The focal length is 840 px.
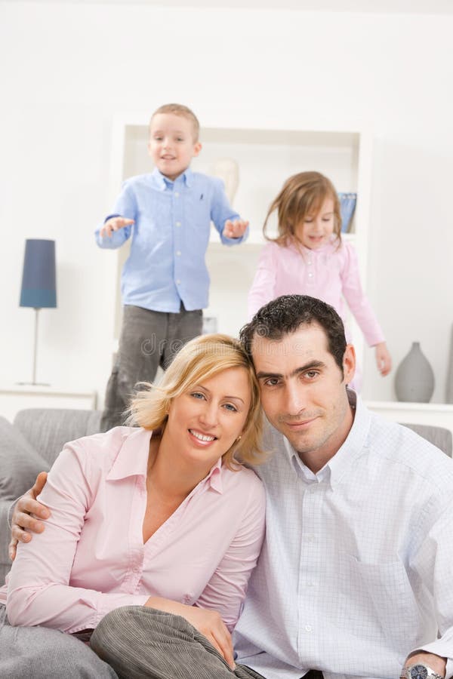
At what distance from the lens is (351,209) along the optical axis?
13.6ft

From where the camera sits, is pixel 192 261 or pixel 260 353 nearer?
pixel 260 353

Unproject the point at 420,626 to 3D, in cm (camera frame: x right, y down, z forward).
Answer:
(39, 58, 168)

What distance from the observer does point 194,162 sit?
4457 millimetres

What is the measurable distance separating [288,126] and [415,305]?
1.14 metres

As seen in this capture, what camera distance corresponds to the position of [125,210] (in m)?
3.29

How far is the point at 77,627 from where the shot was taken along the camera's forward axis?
1.60m

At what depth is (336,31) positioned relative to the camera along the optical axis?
174 inches

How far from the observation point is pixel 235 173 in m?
4.21

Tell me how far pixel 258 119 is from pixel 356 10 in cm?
85

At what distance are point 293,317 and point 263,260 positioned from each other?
1.59 m

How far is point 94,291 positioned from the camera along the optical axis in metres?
4.46

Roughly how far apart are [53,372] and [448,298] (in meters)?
2.12

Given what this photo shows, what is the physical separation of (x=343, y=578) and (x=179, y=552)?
338mm

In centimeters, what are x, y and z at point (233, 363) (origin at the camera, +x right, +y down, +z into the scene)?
(2, 5, 175)

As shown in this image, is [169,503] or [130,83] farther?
[130,83]

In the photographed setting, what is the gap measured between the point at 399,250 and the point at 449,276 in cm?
30

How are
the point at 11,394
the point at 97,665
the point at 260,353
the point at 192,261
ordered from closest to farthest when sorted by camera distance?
the point at 97,665, the point at 260,353, the point at 192,261, the point at 11,394

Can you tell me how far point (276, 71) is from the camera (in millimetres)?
4441

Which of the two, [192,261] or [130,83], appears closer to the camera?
[192,261]

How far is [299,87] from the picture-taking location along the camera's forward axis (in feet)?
14.5

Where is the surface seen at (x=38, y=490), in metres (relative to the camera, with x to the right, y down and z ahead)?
(-0.40, 0.32, 1.77)

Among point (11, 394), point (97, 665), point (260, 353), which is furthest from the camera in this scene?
point (11, 394)
